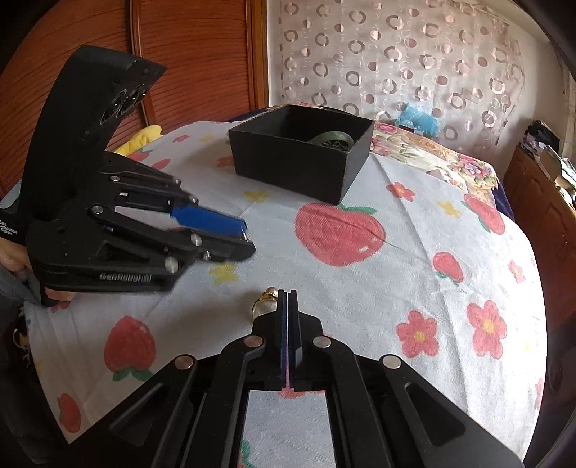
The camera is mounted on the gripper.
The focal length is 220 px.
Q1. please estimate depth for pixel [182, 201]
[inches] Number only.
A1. 5.7

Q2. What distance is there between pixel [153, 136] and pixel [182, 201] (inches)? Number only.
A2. 22.6

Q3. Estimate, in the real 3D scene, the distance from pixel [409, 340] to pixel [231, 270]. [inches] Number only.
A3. 5.3

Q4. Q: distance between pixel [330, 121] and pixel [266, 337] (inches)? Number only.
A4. 10.7

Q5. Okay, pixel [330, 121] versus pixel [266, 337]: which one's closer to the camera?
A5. pixel [266, 337]

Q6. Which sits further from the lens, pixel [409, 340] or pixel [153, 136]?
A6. pixel [153, 136]

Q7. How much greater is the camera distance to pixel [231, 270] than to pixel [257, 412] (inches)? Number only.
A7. 2.5

